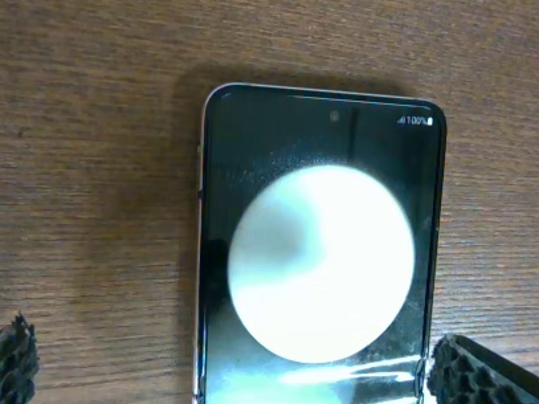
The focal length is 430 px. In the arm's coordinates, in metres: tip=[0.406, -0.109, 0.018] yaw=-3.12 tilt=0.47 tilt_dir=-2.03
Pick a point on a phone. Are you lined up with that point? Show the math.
Phone: at (319, 178)
Where the gripper would land: (220, 324)
Offset right in the picture ≈ 0.026 m
Offset up in the picture ≈ 0.039 m
Picture right, in the arm's axes = (cos(yaw), sin(yaw)) = (cos(-3.12), sin(-3.12)) = (-1.000, -0.022)
Picture up, in the arm's axes = (-sin(yaw), cos(yaw)) = (0.022, -1.000)
Move = offset right · picture right + offset up · picture up = 0.026 · (-1.000, -0.022) + 0.039 · (0.022, -1.000) = (-0.025, -0.040) m
Goal = tip + move = (0.406, -0.109) + (-0.025, -0.040) = (0.381, -0.149) m
Distance to move = √((-0.025)² + (-0.040)²) = 0.047 m
Lined up (within 0.02 m)? 0.047 ≥ 0.02, so no
